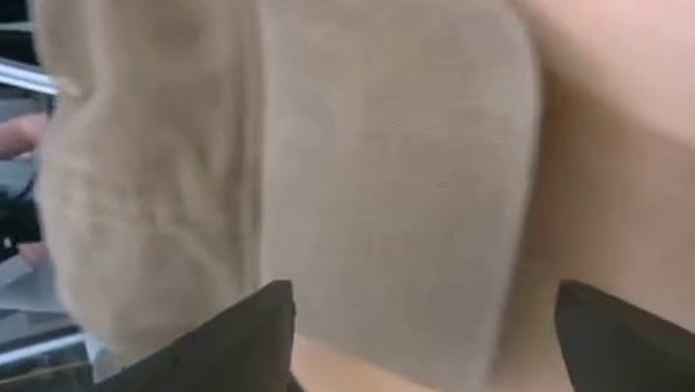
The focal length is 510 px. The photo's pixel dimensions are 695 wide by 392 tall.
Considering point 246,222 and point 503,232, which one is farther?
point 246,222

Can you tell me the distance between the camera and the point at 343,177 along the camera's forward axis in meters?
0.137

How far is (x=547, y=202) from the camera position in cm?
13.4

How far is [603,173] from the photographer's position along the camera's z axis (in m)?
0.120

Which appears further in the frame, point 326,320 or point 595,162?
point 326,320

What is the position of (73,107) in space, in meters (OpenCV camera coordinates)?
(-0.080, -0.026, 0.155)

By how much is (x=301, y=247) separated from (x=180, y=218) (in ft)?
0.123

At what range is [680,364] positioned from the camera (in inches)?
2.58

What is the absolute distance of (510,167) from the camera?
0.120 metres

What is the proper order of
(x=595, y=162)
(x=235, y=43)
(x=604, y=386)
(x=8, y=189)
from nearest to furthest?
1. (x=604, y=386)
2. (x=595, y=162)
3. (x=235, y=43)
4. (x=8, y=189)

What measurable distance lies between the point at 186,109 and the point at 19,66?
1.784 ft

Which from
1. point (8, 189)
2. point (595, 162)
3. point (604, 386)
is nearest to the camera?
point (604, 386)

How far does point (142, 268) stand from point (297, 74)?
0.078 meters

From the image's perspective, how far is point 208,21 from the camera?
0.145m

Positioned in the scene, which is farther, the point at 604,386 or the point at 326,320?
the point at 326,320

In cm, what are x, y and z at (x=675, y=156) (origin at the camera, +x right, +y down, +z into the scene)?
(7.2, -0.9, 10.7)

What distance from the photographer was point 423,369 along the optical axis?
0.143 metres

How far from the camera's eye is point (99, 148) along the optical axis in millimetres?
149

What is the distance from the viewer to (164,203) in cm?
15.2

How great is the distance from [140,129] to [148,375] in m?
0.097

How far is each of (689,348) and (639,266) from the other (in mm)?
51

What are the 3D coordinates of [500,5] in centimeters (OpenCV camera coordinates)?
(3.8, -4.7, 12.6)

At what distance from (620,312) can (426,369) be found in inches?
2.77
